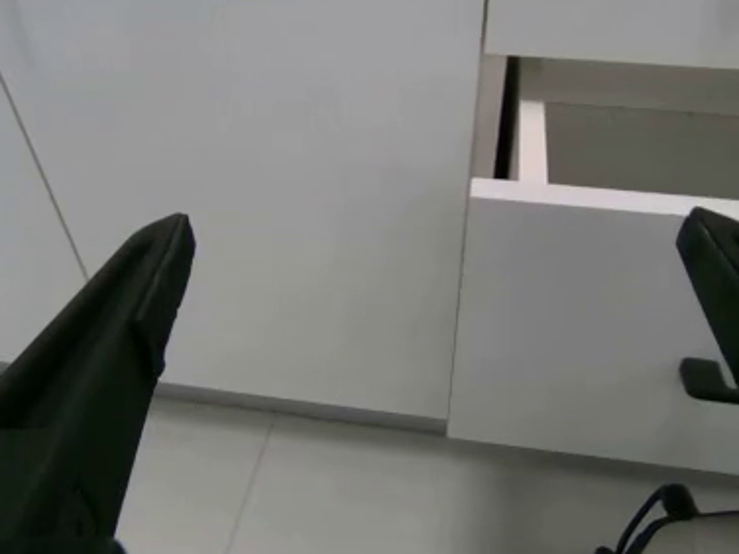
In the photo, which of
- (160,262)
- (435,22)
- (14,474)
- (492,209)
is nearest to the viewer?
(14,474)

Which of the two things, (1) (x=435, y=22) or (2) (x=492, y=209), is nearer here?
(2) (x=492, y=209)

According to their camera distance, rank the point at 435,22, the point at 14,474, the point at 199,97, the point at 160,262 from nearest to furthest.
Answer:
the point at 14,474
the point at 160,262
the point at 435,22
the point at 199,97

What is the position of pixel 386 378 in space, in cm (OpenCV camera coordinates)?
(1.8, 10.3, 65.4)

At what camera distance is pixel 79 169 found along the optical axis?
562mm

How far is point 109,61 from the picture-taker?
0.492m

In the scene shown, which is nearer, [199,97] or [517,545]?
[199,97]

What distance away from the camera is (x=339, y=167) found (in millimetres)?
512

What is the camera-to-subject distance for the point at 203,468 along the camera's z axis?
769mm

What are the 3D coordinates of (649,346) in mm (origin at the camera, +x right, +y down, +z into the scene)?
(158, 40, 356)

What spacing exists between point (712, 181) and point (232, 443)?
23.77 inches

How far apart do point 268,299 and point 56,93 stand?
0.811ft

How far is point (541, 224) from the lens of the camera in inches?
12.63

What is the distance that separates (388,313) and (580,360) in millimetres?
251

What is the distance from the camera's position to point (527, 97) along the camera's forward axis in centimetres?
46.2

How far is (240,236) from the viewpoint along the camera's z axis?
574 mm

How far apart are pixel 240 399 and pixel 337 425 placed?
123 mm

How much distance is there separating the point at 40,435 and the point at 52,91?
51.6cm

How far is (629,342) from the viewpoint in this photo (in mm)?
356

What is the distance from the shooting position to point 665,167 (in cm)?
61.2

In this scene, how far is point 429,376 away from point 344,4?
359 mm

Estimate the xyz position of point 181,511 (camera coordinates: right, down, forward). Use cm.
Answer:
(-21.2, 26.7, 73.7)

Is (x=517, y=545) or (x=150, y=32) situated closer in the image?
(x=150, y=32)
